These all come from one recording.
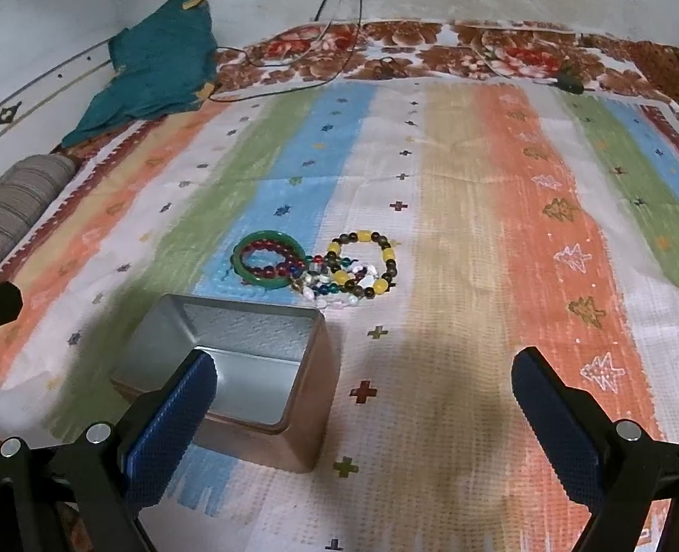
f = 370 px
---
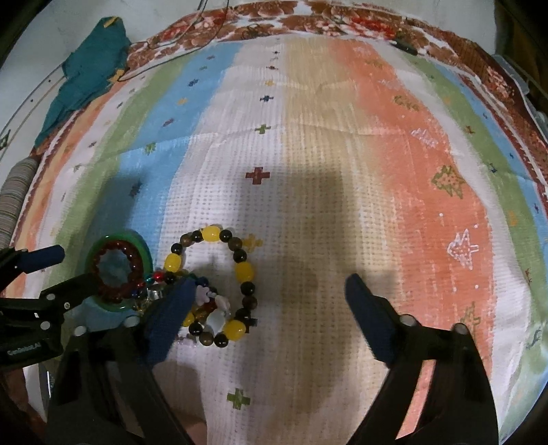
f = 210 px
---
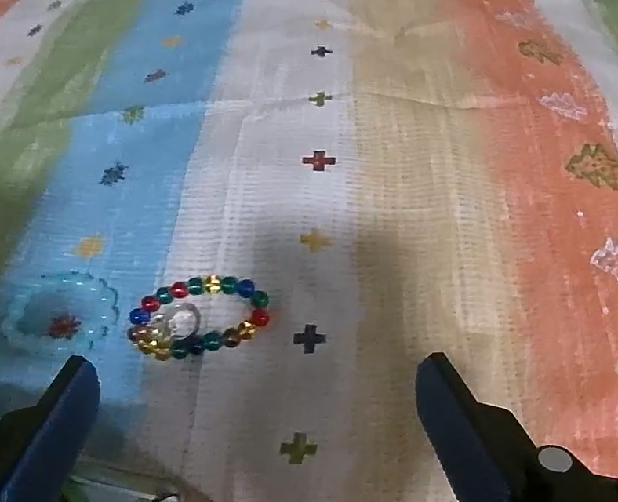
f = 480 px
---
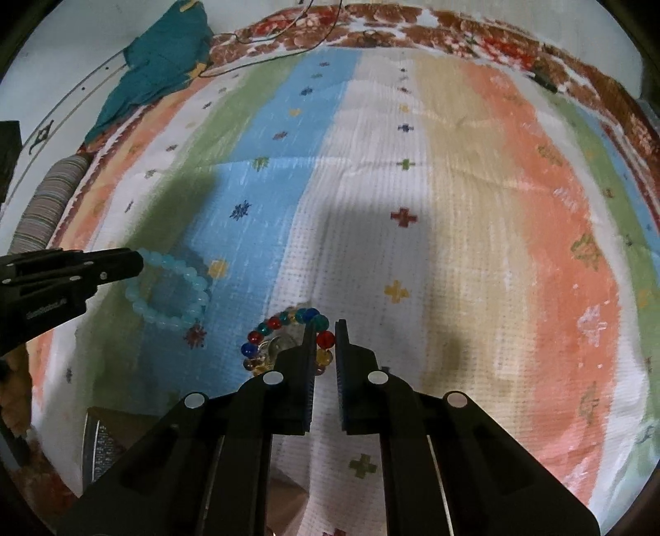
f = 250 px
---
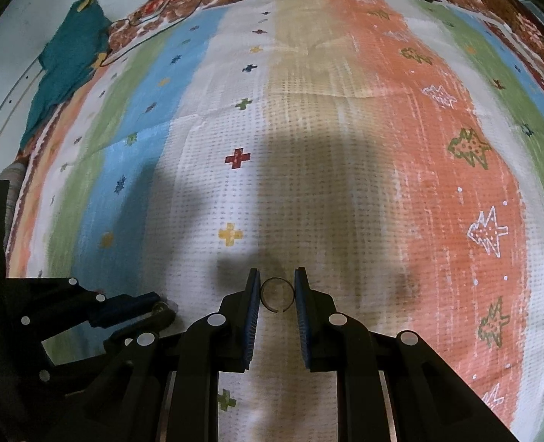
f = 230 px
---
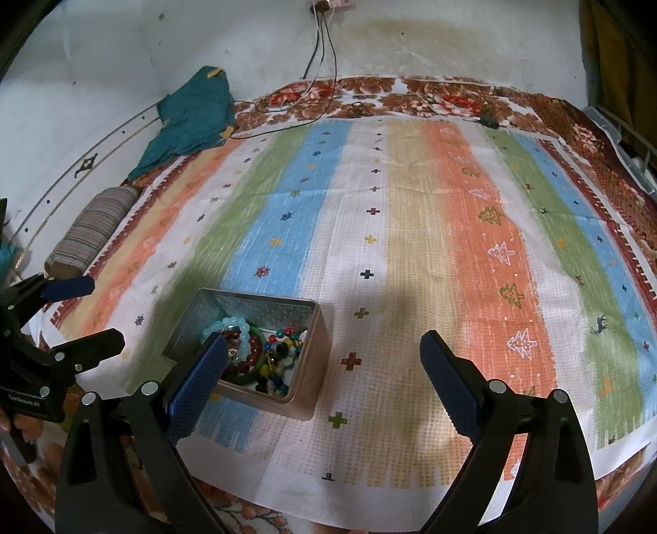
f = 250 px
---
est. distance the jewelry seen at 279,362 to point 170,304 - 8 in
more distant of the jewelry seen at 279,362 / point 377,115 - point 377,115
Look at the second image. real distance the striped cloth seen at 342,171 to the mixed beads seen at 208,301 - 6 in
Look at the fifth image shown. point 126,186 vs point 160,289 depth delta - 2 in
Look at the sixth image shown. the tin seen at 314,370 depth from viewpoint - 8 in
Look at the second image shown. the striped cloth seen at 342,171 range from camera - 7 in
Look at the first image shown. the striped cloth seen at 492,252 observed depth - 14 in
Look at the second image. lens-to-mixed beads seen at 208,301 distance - 5 in
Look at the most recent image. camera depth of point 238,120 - 33 in
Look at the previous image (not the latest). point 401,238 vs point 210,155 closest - point 401,238
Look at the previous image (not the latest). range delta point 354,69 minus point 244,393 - 3 in
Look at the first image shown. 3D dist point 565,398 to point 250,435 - 7 in
